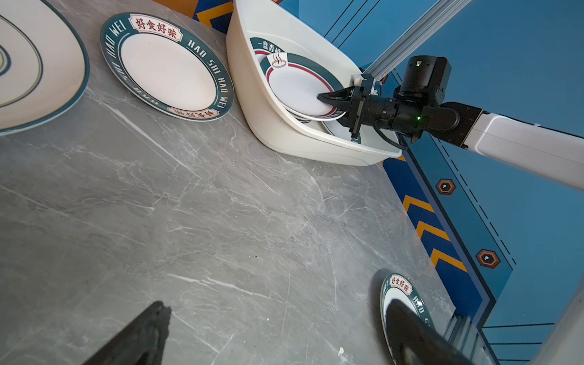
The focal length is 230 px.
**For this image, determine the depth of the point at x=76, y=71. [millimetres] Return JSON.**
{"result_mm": 227}

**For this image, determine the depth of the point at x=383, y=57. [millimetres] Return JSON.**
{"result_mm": 762}

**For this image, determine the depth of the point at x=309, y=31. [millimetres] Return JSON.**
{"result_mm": 561}

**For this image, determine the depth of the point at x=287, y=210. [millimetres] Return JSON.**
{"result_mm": 368}

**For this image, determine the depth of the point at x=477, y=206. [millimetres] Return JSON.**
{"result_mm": 641}

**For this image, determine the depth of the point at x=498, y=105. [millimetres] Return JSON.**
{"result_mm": 611}

